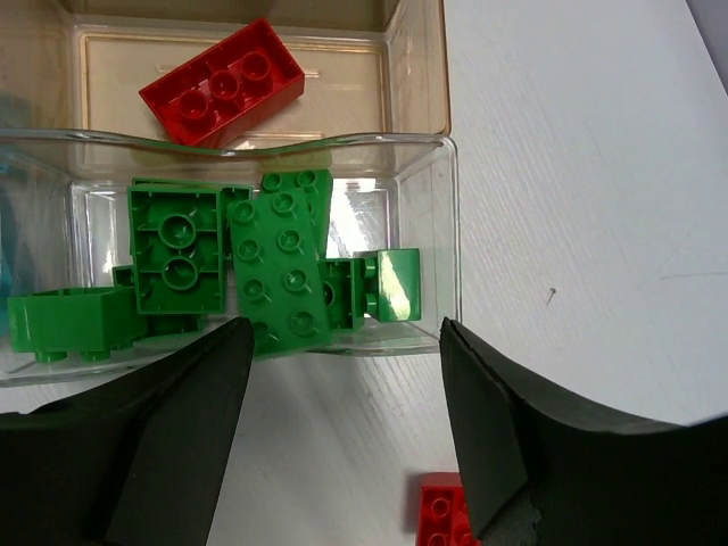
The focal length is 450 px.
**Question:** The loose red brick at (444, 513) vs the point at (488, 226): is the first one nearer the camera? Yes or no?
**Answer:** yes

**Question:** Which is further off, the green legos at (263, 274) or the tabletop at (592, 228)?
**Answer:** the tabletop

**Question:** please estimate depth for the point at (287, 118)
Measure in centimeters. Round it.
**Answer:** 22 cm

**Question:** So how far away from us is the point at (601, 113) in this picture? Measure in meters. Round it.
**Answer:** 0.26 m

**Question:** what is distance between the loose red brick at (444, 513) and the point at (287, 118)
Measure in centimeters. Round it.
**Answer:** 21 cm

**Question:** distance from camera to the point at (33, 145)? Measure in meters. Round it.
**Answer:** 0.14 m

